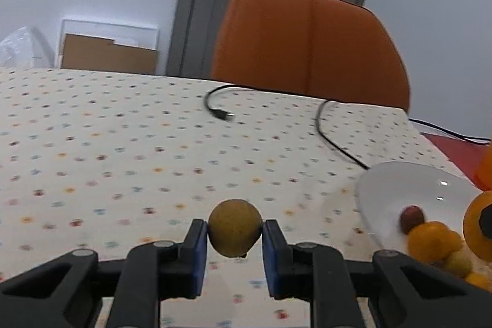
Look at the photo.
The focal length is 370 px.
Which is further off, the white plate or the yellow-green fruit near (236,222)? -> the white plate
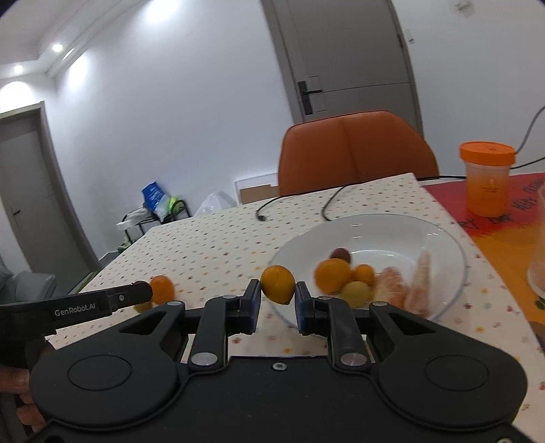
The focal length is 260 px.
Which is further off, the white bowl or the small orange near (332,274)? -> the white bowl
